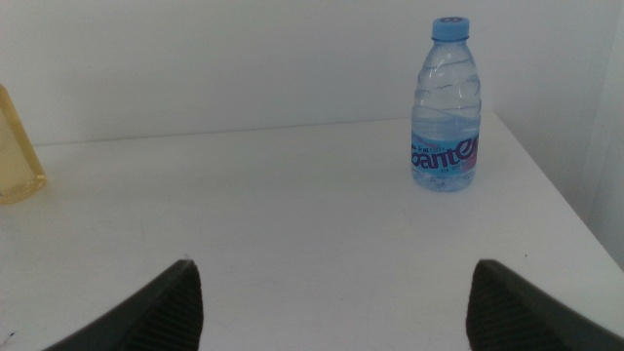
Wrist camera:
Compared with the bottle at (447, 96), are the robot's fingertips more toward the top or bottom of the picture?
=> Bottom.
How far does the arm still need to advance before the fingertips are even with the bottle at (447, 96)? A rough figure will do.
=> Around 12 inches.
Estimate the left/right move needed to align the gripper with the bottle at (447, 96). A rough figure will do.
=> 5 inches right.
